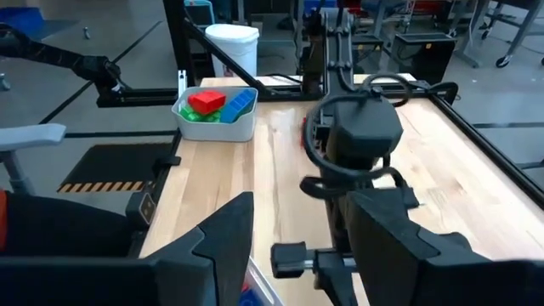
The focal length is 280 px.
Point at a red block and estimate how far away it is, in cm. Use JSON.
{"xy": [206, 101], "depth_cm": 65.6}
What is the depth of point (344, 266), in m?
0.251
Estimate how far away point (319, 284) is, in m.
0.263
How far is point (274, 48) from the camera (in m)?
3.493
